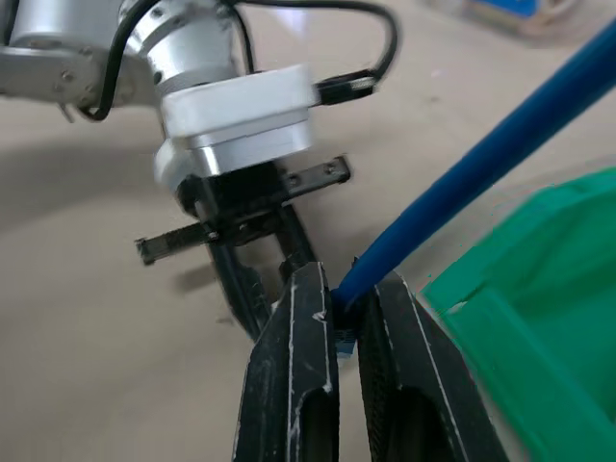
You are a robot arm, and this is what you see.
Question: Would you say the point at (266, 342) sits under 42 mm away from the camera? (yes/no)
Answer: No.

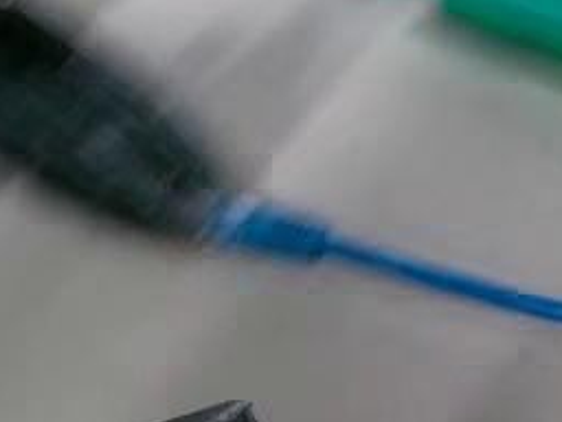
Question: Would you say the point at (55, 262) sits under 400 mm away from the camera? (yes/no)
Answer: Yes.

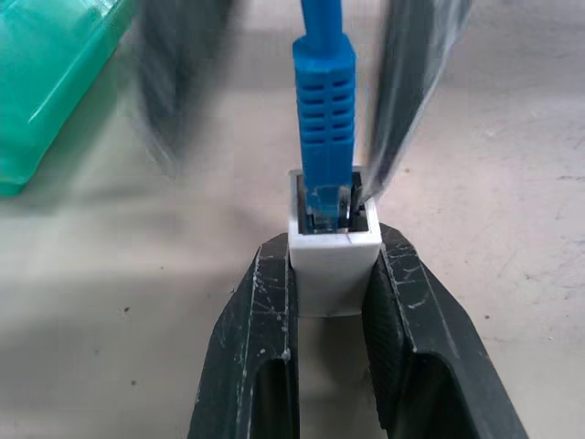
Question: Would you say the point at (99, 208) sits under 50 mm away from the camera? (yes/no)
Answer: No.

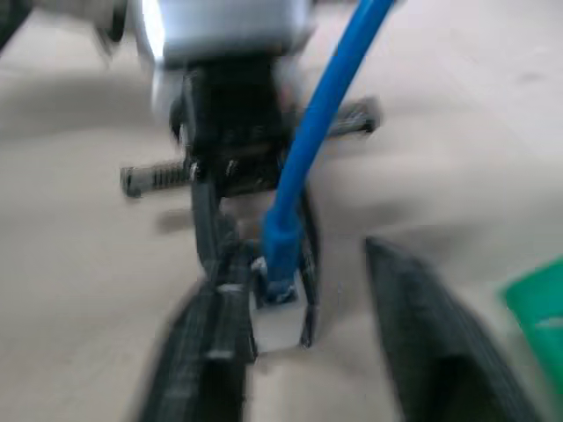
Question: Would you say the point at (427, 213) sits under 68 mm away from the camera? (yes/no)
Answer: No.

